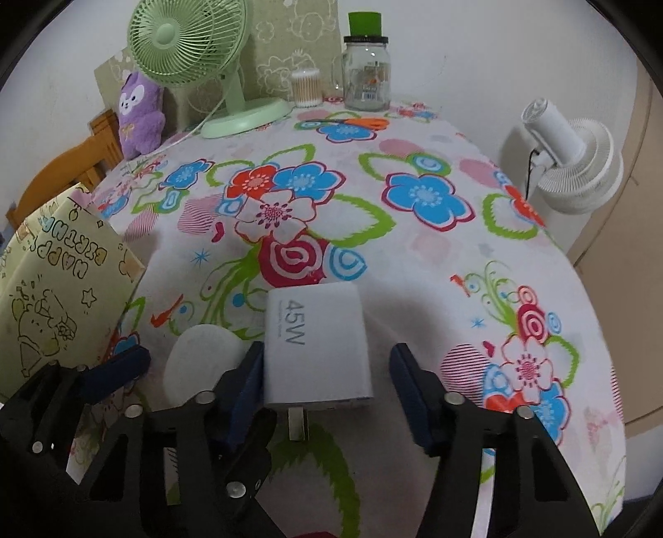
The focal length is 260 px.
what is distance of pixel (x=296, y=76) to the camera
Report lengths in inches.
Looks like 13.6 inches.
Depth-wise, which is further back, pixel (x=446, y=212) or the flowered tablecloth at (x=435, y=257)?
Pixel (x=446, y=212) is further.
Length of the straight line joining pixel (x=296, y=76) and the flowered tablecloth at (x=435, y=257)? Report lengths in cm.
Roughly 42.4 centimeters in a straight line.
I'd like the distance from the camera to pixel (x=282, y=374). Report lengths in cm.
Somewhere near 9.7 centimeters.
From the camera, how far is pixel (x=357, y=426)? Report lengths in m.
Pixel (x=357, y=426) sits about 0.105 meters away.
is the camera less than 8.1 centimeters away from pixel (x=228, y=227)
no
